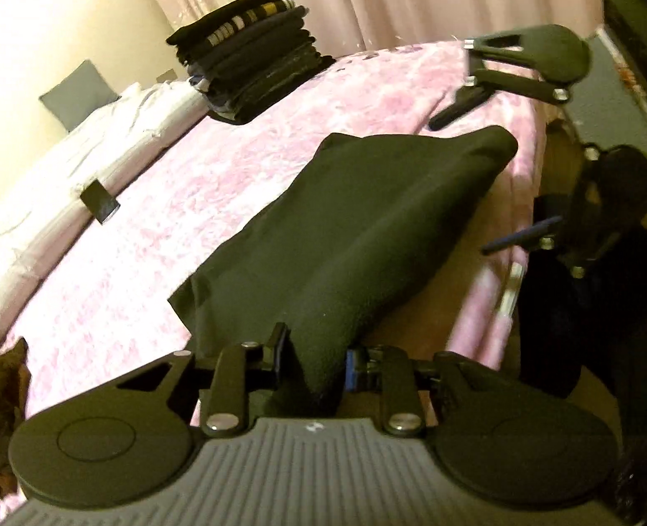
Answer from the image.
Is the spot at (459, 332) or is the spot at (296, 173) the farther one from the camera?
the spot at (296, 173)
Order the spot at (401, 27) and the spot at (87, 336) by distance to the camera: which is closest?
the spot at (87, 336)
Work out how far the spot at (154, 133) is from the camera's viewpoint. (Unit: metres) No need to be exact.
0.80 m
